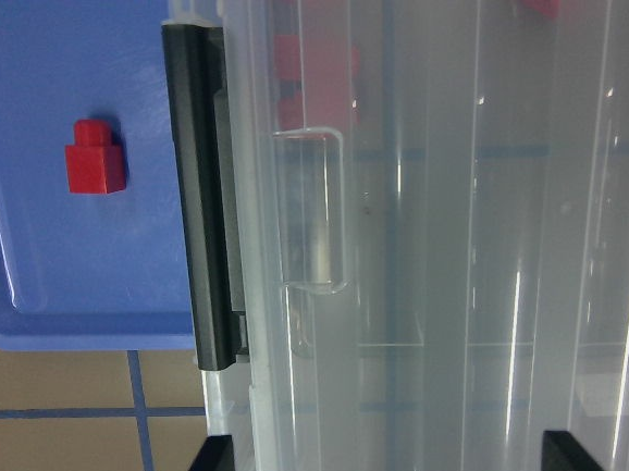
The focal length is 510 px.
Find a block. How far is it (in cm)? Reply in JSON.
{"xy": [96, 158], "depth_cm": 40.1}
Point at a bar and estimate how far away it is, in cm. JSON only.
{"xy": [202, 218], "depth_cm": 25.5}
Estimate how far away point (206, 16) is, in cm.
23.9
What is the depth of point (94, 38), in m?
0.395
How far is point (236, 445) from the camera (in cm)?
30.0
